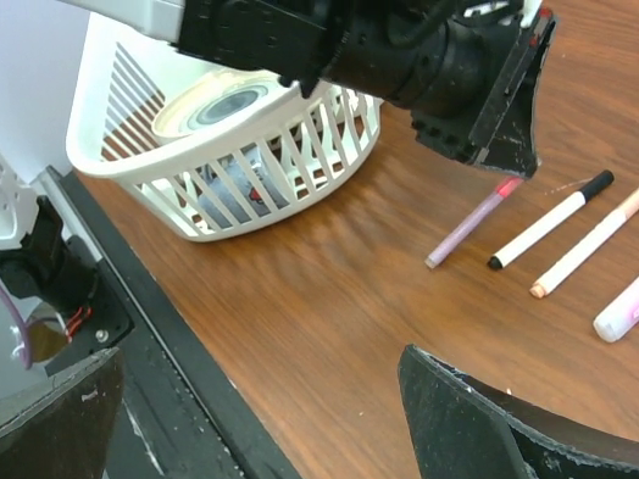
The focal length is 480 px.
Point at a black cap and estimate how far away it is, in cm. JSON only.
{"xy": [604, 179], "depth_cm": 38.9}
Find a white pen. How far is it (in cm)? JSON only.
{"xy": [577, 200], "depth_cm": 38.8}
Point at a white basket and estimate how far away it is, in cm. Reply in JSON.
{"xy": [290, 149], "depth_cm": 41.8}
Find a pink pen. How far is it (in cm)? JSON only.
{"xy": [623, 313], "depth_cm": 32.9}
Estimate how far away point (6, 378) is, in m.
0.574
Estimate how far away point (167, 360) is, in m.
0.495
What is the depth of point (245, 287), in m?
0.500
